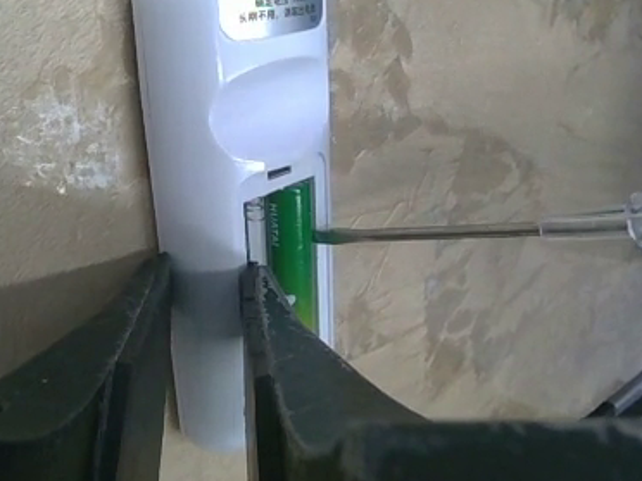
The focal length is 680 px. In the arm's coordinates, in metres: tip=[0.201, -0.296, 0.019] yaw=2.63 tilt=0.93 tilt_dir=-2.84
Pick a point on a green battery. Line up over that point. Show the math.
Green battery: at (292, 254)
Going straight down, the gripper lands at: (206, 285)
Offset right in the picture ≈ 0.017 m
Offset up in the picture ≈ 0.006 m
Picture right, in the arm's axes = (cos(yaw), sin(yaw)) = (cos(2.63), sin(2.63)) = (-0.872, 0.490)
Picture up, in the arm's axes = (-sin(yaw), cos(yaw)) = (-0.490, -0.872)
Move = offset right × picture right + offset up × picture up = 0.017 × (-0.872, 0.490) + 0.006 × (-0.490, -0.872) = (-0.018, 0.003) m
Target = tip + move = (0.201, -0.296) + (-0.018, 0.003) = (0.183, -0.293) m
Length of the move = √((-0.018)² + 0.003²) = 0.018 m
Already lined up (within 0.02 m)? 0.018 < 0.02, so yes
